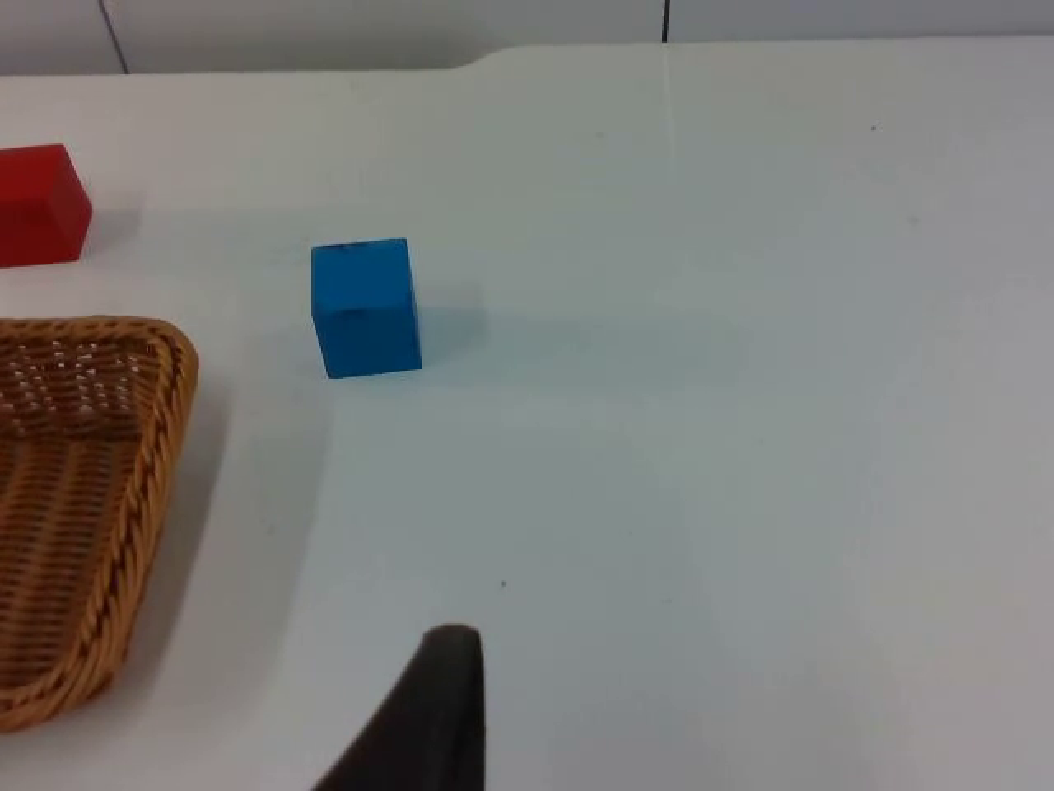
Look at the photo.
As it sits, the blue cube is 5.0 cm tall.
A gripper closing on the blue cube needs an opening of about 5.0 cm.
